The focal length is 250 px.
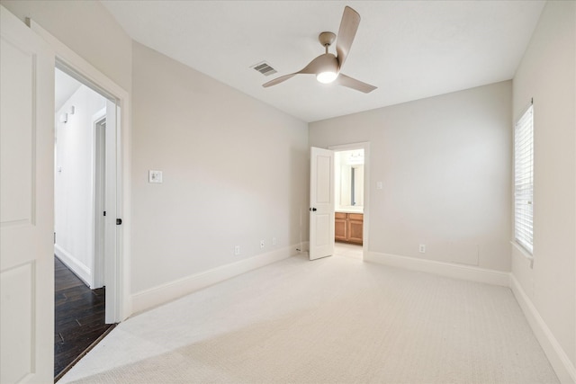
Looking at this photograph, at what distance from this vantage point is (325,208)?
4.71m

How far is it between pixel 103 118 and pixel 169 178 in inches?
47.1

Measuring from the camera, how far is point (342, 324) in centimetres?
226

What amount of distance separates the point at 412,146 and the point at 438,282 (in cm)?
209

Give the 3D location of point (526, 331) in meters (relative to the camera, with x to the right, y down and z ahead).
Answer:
(2.08, 1.22, 2.14)

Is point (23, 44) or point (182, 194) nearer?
point (23, 44)

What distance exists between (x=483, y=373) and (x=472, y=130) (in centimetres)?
307

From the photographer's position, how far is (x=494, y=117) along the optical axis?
333cm

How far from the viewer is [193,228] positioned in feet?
9.78

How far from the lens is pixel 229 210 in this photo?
347cm

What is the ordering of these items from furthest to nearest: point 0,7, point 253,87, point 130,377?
point 253,87, point 130,377, point 0,7

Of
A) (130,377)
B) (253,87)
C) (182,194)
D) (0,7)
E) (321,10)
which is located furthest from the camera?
(253,87)

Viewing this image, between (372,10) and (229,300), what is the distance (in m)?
3.08

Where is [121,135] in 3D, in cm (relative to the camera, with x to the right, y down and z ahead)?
(-154, -52, 227)

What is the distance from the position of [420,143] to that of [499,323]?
102 inches

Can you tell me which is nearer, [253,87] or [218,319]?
[218,319]

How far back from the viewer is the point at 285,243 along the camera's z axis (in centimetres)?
458

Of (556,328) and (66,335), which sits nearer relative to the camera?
(556,328)

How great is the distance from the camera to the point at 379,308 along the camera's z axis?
2.59m

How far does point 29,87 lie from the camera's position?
1.28 meters

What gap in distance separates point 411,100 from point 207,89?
313cm

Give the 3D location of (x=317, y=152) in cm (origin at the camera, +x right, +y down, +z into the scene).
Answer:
(54, -73, 453)

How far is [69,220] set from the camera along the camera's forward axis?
387cm
